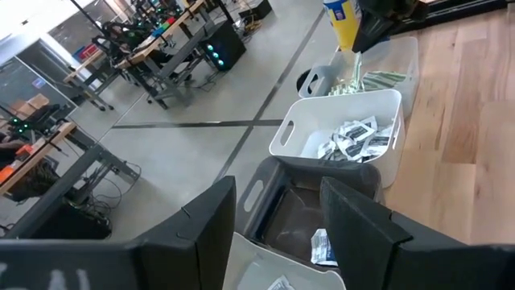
The distance separating the dark bin @ (277,210) from the fingertips is 364 mm.
